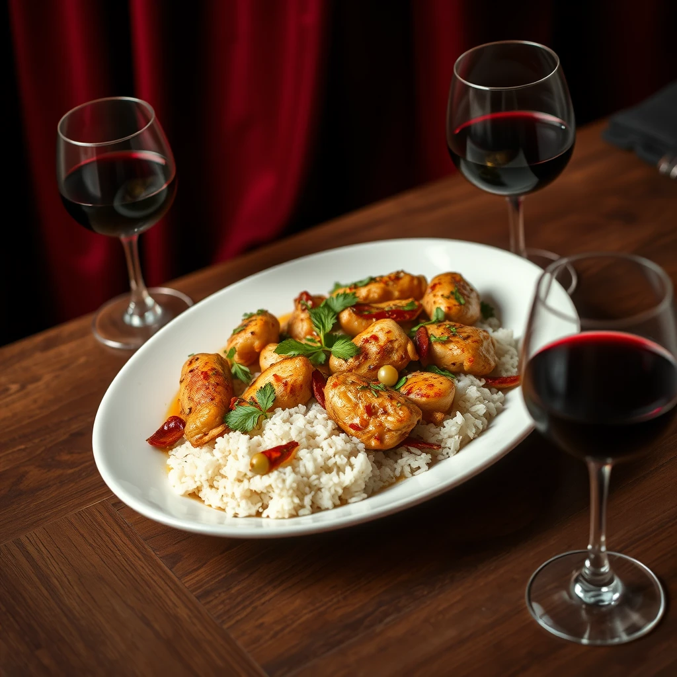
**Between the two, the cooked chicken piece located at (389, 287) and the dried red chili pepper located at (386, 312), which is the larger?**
The cooked chicken piece.

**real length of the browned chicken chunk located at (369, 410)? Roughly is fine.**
About 0.07 meters.

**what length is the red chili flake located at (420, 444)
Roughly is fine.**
About 0.03 meters.

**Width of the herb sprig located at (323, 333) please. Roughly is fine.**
About 0.05 meters.

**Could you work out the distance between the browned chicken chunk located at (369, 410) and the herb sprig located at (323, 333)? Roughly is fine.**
About 0.12 meters.

